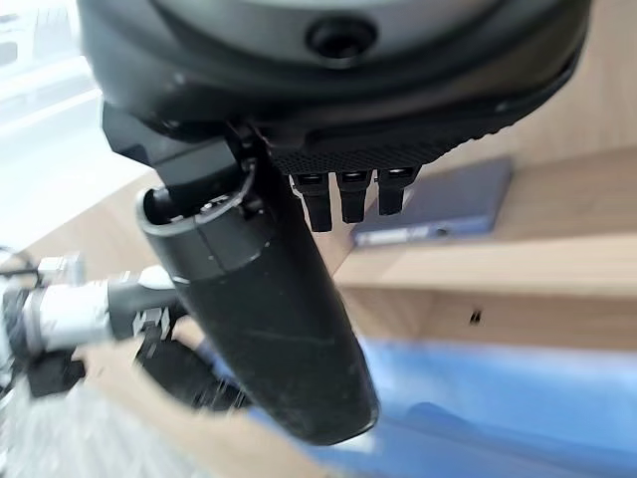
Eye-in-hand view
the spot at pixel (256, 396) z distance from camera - 0.102 meters
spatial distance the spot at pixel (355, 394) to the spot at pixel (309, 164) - 0.082 meters
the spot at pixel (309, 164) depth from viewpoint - 0.076 meters
